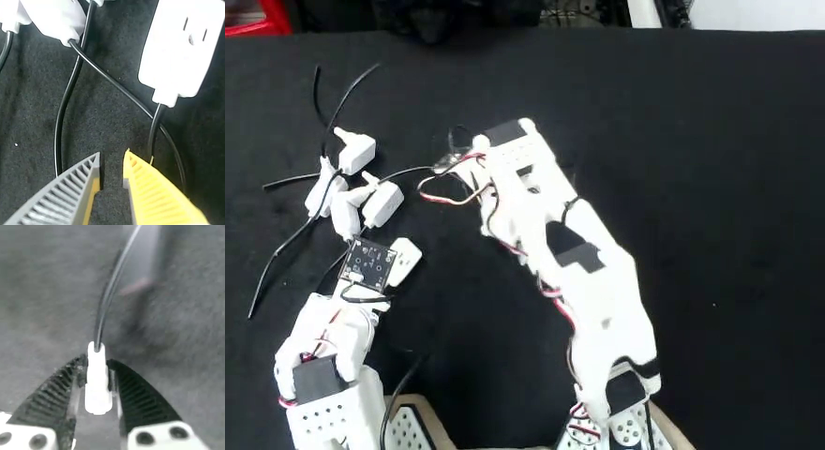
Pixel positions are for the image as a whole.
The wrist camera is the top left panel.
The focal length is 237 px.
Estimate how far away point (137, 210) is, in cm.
9.2
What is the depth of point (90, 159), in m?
0.120
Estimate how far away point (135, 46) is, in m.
0.145
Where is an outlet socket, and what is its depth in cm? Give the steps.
Pixel: (182, 47)
Edges: (147, 38), (211, 58)
Apparent span = √((211 − 147)² + (58 − 38)²) = 67 px
True span ≈ 3.4 cm
Distance from the camera = focal length × true span / apparent span = 237 × 3.4 / 67 = 12.0 cm
